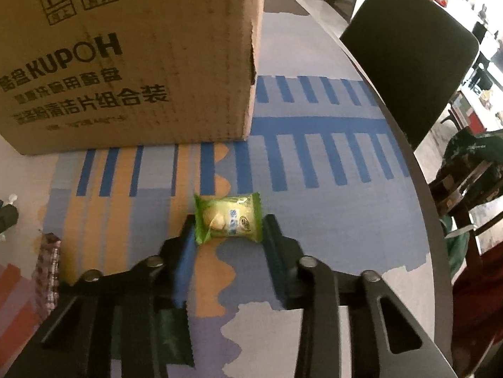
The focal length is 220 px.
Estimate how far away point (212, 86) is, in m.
0.106
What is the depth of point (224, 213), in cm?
11.6
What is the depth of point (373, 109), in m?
0.178
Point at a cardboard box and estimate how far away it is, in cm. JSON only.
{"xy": [122, 34], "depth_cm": 7.2}
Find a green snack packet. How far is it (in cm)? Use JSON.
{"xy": [230, 216], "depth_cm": 11.6}
